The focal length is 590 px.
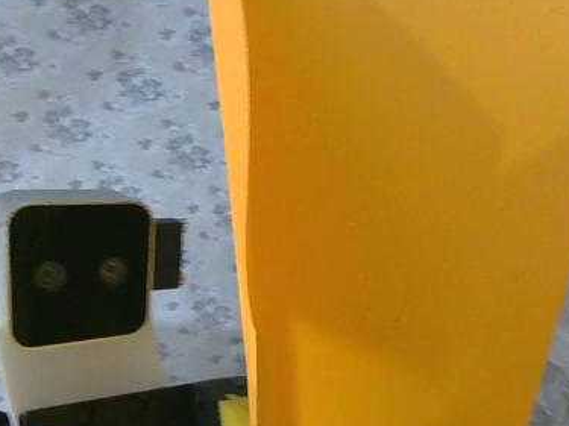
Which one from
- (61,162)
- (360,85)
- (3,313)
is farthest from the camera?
(61,162)

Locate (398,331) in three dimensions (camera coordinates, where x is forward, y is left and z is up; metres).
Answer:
(0.098, -0.019, -0.020)

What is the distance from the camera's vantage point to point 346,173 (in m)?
0.091

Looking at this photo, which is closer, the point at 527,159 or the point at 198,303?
the point at 527,159

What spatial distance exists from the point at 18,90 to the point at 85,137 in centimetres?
7.9

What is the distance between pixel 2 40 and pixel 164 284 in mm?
504

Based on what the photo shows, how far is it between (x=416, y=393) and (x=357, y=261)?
0.026 m

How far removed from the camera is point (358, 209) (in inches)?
3.65

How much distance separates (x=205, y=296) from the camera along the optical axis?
26.50 inches

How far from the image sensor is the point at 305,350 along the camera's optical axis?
0.095m

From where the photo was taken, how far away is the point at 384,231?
0.308ft

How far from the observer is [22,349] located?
0.543ft

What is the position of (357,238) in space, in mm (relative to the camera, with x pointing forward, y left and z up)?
(94, -11, -4)

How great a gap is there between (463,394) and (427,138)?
4.5 cm

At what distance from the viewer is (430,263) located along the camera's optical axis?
0.314ft

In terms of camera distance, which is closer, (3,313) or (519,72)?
(519,72)

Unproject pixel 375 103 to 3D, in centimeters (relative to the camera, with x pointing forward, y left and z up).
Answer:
(9.0, -1.3, 1.6)

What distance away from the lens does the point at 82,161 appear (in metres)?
0.621

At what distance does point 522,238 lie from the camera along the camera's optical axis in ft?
0.313

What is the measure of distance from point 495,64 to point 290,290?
45mm

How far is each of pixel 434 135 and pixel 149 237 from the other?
111 millimetres

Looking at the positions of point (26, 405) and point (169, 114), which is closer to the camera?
point (26, 405)

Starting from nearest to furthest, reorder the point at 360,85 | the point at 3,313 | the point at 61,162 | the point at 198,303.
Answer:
the point at 360,85
the point at 3,313
the point at 61,162
the point at 198,303
